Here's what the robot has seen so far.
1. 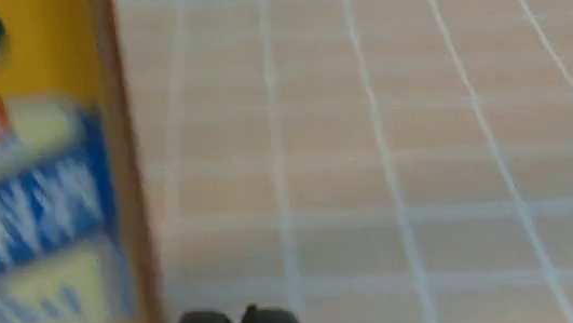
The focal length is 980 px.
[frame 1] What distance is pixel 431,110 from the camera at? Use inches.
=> around 19.2in
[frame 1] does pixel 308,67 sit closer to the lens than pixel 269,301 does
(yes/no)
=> no
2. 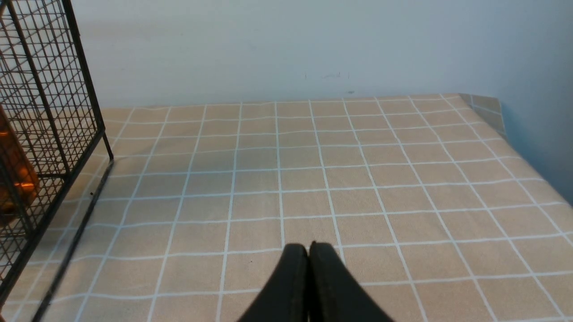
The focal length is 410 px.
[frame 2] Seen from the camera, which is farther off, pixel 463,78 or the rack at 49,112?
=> pixel 463,78
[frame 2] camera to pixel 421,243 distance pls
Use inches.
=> around 14.0in
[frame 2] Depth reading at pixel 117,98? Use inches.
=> around 23.4in
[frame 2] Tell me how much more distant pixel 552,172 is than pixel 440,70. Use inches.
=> around 3.9in
